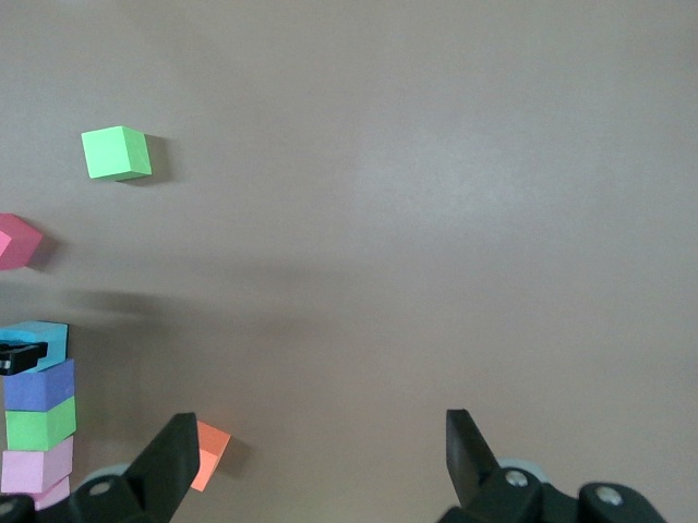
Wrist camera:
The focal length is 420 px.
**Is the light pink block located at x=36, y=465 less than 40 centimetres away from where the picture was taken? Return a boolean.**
False

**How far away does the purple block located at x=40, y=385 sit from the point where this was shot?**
59.6 centimetres.

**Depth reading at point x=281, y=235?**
62.5 centimetres.

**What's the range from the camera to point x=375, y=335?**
63.5 centimetres.

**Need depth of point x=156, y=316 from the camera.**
64.9 centimetres.

